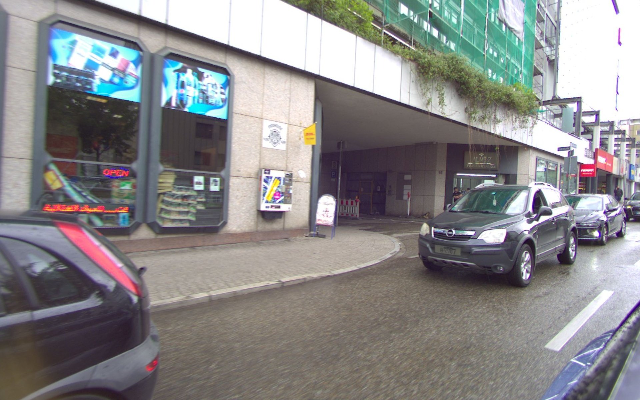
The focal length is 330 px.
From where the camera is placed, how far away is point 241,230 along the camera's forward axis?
8.32 meters

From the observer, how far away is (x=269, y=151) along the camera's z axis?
28.6ft

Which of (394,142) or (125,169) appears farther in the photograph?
(394,142)

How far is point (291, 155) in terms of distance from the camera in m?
9.15

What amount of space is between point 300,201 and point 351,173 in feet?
50.0

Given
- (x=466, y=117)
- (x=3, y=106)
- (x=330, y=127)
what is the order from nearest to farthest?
(x=3, y=106)
(x=466, y=117)
(x=330, y=127)

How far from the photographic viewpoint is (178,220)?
7.30 metres

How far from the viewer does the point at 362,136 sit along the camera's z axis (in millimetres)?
18901

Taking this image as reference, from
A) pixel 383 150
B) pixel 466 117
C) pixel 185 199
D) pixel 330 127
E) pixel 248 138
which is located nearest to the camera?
pixel 185 199

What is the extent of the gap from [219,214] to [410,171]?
14.9 m

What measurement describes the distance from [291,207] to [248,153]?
1.80 m

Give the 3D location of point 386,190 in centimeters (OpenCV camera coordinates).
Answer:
(463, -35, 2152)

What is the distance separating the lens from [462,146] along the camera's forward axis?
1886 cm

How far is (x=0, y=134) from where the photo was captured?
218 inches

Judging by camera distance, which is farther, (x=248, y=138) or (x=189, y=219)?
(x=248, y=138)

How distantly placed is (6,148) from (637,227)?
65.9ft

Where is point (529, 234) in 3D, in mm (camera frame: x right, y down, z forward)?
(3489, 598, 5401)

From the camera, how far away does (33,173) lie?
230 inches

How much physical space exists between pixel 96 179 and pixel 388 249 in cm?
681

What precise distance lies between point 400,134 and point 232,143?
11.9 m

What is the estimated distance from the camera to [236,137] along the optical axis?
819 cm

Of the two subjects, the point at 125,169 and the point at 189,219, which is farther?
the point at 189,219

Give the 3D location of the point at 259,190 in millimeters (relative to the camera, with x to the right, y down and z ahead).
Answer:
(-1458, -144, 8545)
